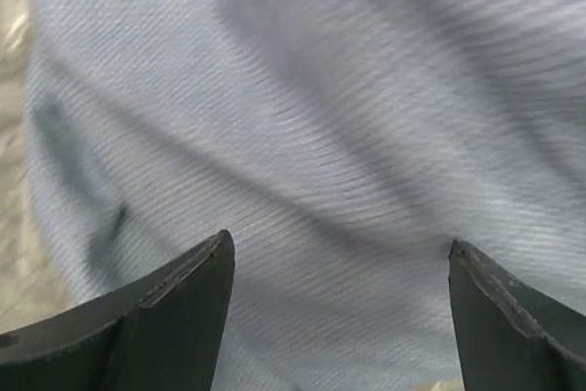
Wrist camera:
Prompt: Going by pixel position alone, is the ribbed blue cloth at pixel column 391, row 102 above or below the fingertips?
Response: above

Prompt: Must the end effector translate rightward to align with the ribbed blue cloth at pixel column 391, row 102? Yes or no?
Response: yes

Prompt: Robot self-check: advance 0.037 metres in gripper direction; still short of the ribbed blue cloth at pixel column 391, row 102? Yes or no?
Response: no

